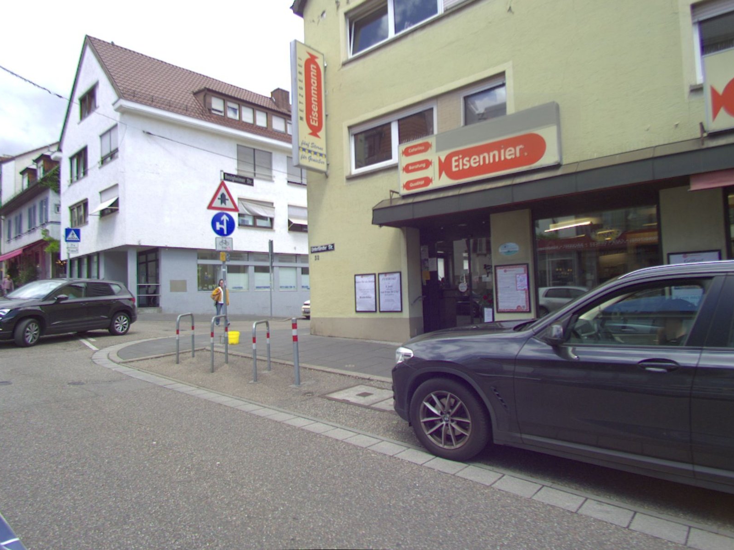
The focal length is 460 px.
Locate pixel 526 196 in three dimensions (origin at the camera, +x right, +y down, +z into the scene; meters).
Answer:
(2.54, -1.21, 7.49)

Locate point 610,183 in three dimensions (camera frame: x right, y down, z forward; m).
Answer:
(3.51, -1.29, 6.87)

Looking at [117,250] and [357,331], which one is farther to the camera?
[117,250]

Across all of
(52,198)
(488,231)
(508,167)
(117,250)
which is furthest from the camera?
(52,198)

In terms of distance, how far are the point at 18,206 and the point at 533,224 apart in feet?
119

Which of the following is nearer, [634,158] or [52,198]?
[634,158]

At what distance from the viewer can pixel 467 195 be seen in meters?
8.14

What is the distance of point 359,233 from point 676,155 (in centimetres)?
627

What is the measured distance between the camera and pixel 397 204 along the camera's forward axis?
901cm

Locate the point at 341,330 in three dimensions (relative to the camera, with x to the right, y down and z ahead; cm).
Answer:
(-62, 131, 1120)

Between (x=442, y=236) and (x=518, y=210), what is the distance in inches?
90.2

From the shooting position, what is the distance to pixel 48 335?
10.9 meters

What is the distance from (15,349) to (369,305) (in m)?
8.21

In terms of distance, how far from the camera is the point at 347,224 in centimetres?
1112

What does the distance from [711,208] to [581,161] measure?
1.93 meters

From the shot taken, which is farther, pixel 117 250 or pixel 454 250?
pixel 117 250

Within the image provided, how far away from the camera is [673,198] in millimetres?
7215

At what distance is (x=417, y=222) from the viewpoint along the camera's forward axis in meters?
9.71

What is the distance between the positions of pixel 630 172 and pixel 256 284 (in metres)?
19.9

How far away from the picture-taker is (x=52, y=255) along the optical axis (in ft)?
87.4

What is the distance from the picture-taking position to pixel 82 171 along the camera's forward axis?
2334cm

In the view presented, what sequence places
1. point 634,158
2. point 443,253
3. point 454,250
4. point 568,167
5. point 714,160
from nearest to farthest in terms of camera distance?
point 714,160 → point 634,158 → point 568,167 → point 443,253 → point 454,250

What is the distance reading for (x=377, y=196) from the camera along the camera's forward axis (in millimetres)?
10638
